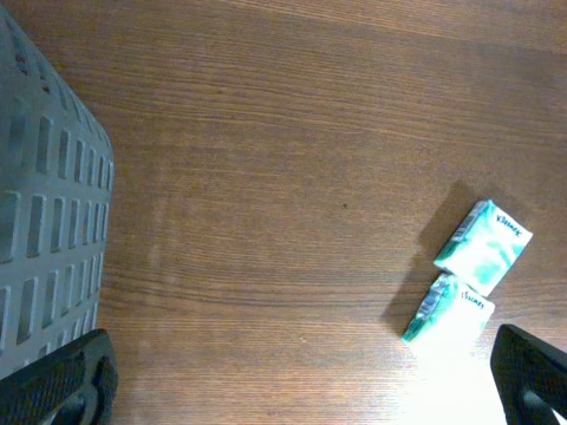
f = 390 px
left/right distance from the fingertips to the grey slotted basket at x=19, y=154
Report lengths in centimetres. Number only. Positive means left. 11.1
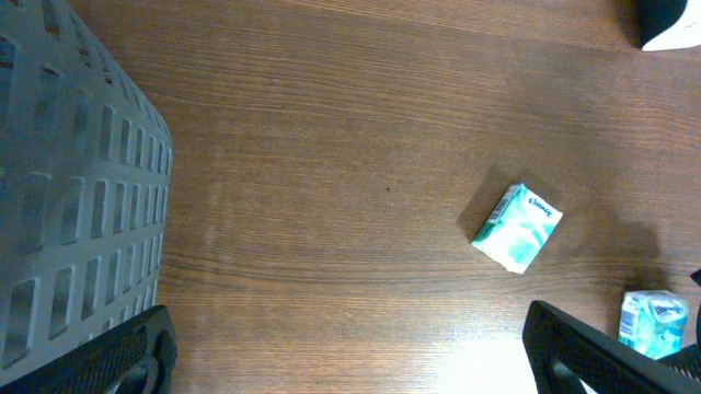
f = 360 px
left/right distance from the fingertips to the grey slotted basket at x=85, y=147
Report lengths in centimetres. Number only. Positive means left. 11.2
